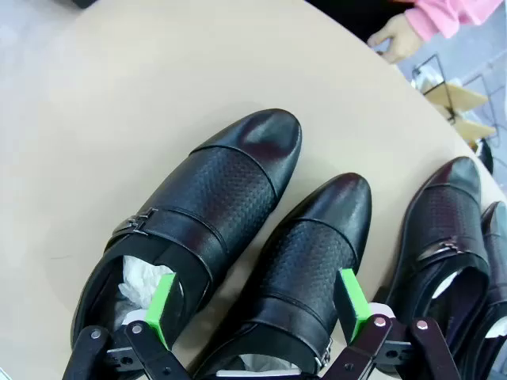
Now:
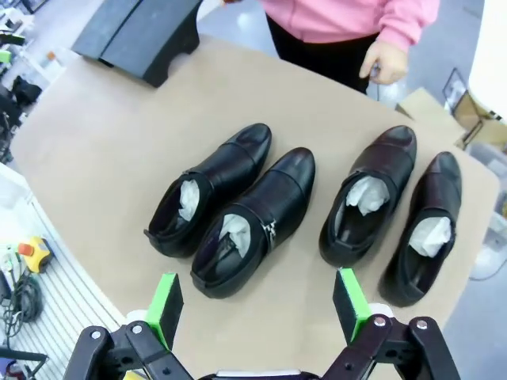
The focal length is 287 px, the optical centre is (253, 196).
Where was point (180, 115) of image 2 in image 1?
[116, 60]
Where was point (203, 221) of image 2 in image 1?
[183, 327]
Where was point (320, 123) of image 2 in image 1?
[365, 123]
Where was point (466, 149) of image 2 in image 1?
hidden
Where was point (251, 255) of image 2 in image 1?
out of view
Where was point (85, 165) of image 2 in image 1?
out of view
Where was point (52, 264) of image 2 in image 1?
out of view
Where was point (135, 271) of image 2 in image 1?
[53, 356]
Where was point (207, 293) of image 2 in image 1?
out of view
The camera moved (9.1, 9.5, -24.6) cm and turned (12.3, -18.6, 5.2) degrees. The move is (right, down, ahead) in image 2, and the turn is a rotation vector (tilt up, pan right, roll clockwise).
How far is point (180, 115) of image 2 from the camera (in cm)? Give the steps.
Same point in image 1: (116, 60)
Lens distortion: too large to triangulate
Estimated depth ≈ 57.1 cm
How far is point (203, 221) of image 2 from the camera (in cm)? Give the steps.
Same point in image 1: (183, 327)
Lens distortion: too large to triangulate
Estimated depth ≈ 41.1 cm
